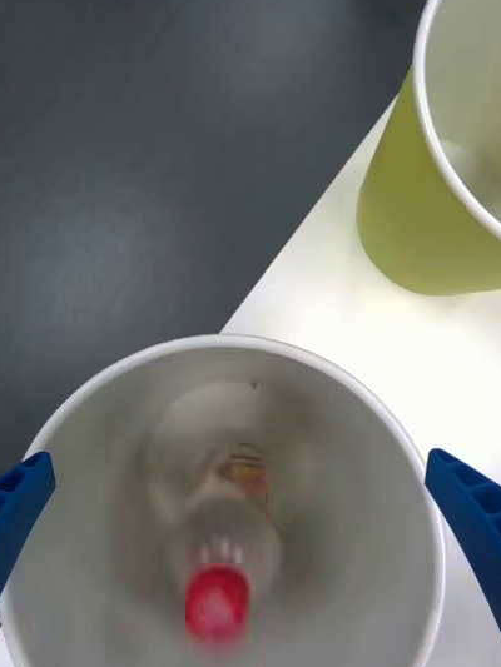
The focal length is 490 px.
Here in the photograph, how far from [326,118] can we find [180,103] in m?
0.37

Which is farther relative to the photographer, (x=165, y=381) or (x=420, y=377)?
(x=420, y=377)

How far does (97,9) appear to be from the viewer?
1.25m

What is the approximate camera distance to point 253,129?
1.22 meters

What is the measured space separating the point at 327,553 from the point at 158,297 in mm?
929

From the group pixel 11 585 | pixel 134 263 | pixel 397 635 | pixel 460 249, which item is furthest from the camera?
pixel 134 263

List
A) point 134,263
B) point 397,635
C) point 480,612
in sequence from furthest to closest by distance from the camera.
point 134,263 → point 480,612 → point 397,635

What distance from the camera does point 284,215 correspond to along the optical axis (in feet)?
3.94

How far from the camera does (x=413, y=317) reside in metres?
0.47

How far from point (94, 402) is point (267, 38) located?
127.4 cm

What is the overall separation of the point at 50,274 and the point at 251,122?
62.7cm

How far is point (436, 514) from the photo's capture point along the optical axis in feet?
0.77

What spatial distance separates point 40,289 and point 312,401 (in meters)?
1.06

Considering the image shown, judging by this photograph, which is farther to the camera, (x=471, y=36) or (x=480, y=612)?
(x=480, y=612)

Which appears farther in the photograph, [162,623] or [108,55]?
[108,55]

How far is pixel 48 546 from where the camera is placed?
0.26m

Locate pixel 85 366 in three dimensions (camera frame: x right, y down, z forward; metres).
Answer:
(-0.399, 0.079, 1.186)

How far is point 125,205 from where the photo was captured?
1.21 m

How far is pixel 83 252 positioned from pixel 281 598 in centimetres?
103.6

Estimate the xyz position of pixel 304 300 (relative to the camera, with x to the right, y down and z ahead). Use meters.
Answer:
(0.052, -0.031, 0.472)

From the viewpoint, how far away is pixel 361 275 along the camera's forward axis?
47.7 cm

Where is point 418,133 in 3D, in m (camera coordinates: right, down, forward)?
(0.088, -0.104, 0.255)

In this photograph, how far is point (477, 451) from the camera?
46.6cm
